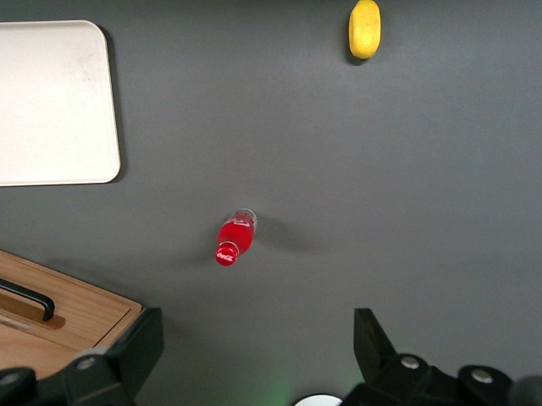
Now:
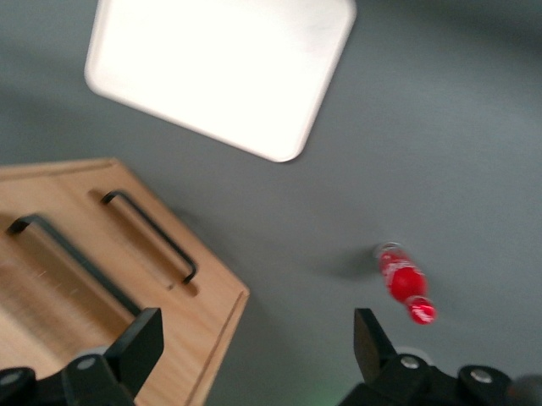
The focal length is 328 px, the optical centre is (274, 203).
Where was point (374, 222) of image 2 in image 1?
[214, 198]
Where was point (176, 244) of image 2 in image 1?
[29, 289]
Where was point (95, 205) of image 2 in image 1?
out of view
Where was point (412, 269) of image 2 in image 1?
[233, 222]
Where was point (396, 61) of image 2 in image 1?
[161, 56]
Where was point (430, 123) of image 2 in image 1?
[215, 95]
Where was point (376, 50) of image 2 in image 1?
[141, 55]
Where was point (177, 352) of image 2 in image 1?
hidden
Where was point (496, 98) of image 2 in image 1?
[256, 52]
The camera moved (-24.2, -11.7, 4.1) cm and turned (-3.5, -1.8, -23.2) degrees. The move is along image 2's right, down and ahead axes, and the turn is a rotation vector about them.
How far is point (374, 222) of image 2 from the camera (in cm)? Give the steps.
Same point in image 1: (214, 198)
Lens distortion: small
With the camera's turn undone = (214, 198) rotated by (3.5, 1.8, 23.2) degrees = (235, 157)
Shift in x = 235 - 374 = -139 px
Pixels from centre = 235 - 274 = -39 px
Depth = (focal length * move right - pixels from centre * move ahead) / shift = (328 * (-24.2) - (-39) * 4.1) / (-139) = (-7937.6 - (-159.9)) / (-139) = -7777.7 / (-139) = 56.0 cm
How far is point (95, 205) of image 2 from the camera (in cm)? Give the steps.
Same point in image 1: out of view, so can't triangulate
Estimated depth ~ 44.9 cm
